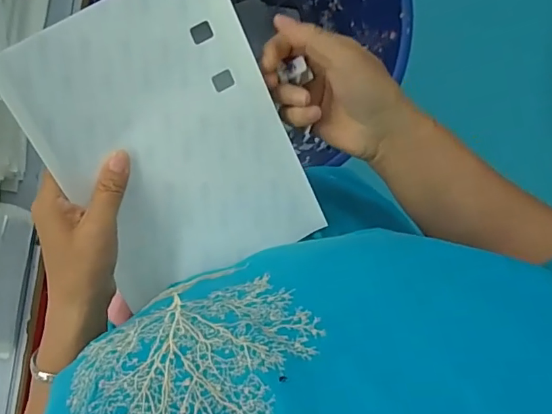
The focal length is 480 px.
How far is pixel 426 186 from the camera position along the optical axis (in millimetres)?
373

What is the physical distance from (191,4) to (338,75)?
0.378ft

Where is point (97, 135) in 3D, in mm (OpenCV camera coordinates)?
(-128, -51, 322)

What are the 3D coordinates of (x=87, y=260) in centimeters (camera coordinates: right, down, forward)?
(-12.8, 3.6, 30.8)

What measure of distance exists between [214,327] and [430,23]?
1453mm

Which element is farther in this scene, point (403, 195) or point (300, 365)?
point (403, 195)

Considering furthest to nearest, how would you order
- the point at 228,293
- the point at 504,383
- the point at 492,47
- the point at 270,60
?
the point at 492,47, the point at 270,60, the point at 228,293, the point at 504,383

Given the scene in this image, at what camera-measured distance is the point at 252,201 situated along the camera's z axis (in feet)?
1.235

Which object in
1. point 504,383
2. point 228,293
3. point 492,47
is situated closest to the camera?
point 504,383

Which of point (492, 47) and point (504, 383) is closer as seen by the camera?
point (504, 383)

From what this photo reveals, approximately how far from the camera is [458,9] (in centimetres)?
145.2

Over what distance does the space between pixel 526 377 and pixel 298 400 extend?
0.089m

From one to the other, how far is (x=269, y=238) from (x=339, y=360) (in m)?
0.162

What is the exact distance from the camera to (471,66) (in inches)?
58.79

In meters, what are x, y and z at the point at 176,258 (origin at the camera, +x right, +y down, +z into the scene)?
(-0.078, 0.039, 0.362)

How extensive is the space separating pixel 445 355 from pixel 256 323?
0.088 meters

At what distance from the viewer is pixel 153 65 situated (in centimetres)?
32.5

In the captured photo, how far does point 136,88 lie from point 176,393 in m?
0.203

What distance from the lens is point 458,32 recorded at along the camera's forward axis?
1482mm

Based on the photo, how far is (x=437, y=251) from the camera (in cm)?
27.8

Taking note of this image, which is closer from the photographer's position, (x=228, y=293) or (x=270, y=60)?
(x=228, y=293)

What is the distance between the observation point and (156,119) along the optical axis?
1.104ft

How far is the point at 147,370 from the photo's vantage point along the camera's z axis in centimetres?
24.8
